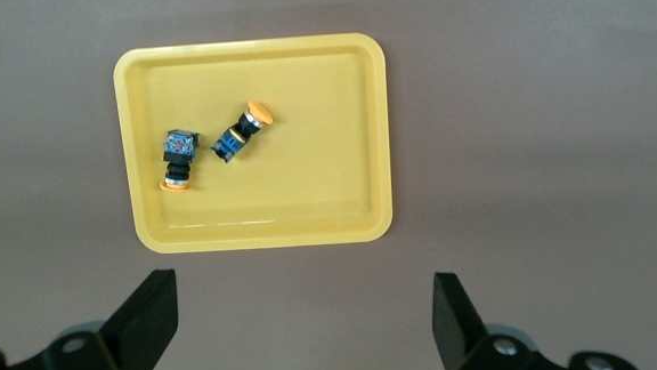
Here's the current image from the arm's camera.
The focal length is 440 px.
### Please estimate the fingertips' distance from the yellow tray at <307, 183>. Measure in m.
Around 0.42 meters to the yellow tray at <307, 183>.

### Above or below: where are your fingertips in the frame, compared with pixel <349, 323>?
The fingertips appear above pixel <349, 323> in the frame.

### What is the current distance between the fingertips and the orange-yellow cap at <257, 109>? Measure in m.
0.40 meters.

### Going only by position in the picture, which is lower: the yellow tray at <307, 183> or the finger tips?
The finger tips are lower in the picture.

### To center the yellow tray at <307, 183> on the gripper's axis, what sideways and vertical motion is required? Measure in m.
You'd move 0.03 meters left and 0.07 meters down.

